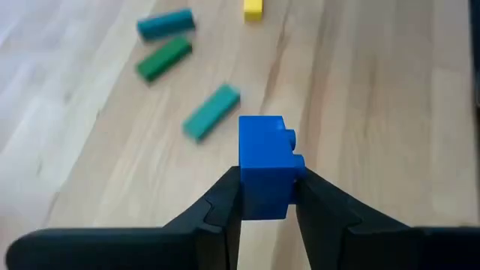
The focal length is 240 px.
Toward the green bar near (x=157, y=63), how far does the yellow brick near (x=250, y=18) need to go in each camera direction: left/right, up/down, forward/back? left: 115 mm, down: 70 mm, back: 31 mm
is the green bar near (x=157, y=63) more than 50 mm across no
